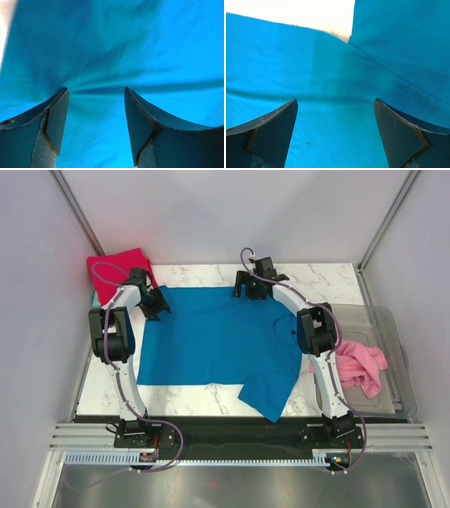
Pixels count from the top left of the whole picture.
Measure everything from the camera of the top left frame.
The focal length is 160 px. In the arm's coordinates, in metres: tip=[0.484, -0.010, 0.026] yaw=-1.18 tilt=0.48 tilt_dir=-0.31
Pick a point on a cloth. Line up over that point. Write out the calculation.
Cloth: at (127, 34)
Spot straight below the gripper: (91, 85)
Gap right in the image ~ 0.033 m
Gap up in the image ~ 0.048 m
Image right, in the arm's axes = (cos(yaw), sin(yaw)) = (cos(-1.18), sin(-1.18)) = (0.381, -0.925)
Image up, in the arm's axes = (-sin(yaw), cos(yaw)) = (0.925, 0.381)
Move = gap right * image right + gap up * image up = 0.033 * (0.381, -0.925) + 0.048 * (0.925, 0.381) = (0.057, -0.012) m
Goal = tip + move = (0.484, -0.010) + (0.057, -0.012) = (0.541, -0.022) m
Distance to move = sqrt(0.057**2 + (-0.012)**2) = 0.058 m
Lined up before moving (within 0.02 m)? 0.058 >= 0.02, so no
